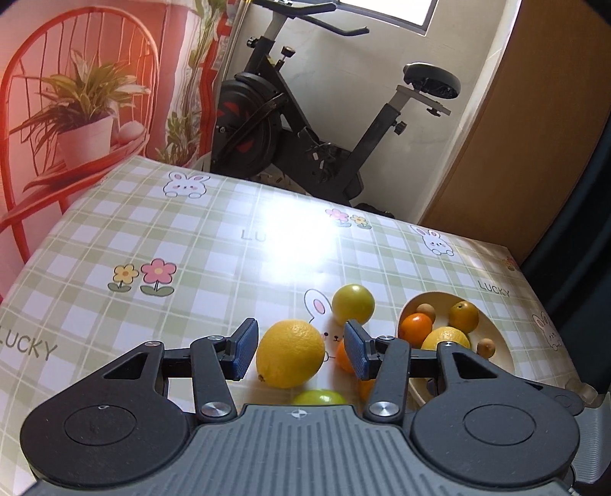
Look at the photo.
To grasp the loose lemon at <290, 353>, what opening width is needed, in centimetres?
5 centimetres, roughly.
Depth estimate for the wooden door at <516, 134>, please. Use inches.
18 inches from the camera.
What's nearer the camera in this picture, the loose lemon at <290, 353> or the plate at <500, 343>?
The loose lemon is in front.
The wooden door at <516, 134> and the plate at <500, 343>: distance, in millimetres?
I'd say 476 millimetres.
